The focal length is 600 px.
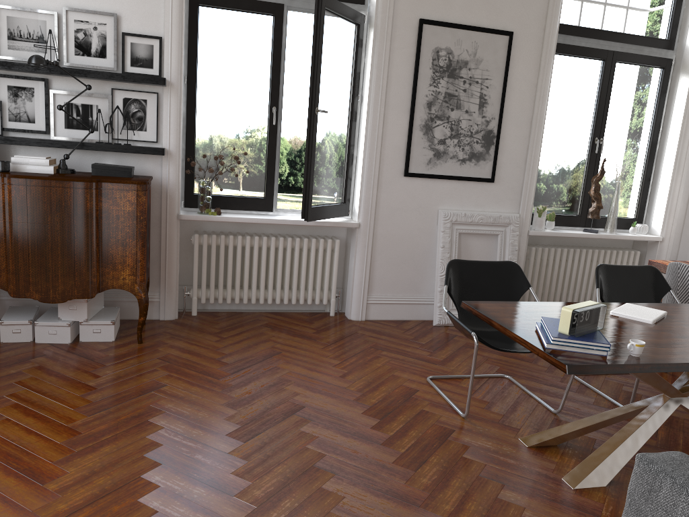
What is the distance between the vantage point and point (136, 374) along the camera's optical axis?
153 inches

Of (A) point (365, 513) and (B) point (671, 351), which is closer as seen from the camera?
(A) point (365, 513)

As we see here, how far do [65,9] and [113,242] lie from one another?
176cm

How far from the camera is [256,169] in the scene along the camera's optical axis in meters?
5.27

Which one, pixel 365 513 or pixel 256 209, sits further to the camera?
pixel 256 209

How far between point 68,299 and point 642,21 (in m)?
5.80

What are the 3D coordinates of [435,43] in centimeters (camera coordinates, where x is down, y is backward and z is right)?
(-196, -512, 78)

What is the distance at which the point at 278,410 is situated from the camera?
3.53m

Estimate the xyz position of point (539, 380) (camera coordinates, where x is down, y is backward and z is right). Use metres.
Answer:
(0.80, -4.36, 1.43)

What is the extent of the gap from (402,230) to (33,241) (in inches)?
117

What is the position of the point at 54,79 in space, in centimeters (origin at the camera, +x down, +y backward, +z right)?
(-144, -447, -218)

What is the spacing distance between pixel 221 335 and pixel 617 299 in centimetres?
302

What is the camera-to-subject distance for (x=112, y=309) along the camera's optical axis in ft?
15.4

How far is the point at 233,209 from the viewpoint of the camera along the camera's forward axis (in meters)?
5.26

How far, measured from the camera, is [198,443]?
10.1 feet

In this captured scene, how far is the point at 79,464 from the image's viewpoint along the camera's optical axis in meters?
2.81

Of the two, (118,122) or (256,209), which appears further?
(256,209)

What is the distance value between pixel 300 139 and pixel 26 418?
19.2 ft

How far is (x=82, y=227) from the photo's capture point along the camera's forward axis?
4096mm

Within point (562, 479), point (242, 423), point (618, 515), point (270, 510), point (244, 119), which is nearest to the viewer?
point (270, 510)

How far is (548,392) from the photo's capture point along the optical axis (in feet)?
13.6

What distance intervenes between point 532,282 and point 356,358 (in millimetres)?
2487

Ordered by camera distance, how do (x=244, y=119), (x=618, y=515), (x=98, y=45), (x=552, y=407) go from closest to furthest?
(x=618, y=515) → (x=552, y=407) → (x=98, y=45) → (x=244, y=119)
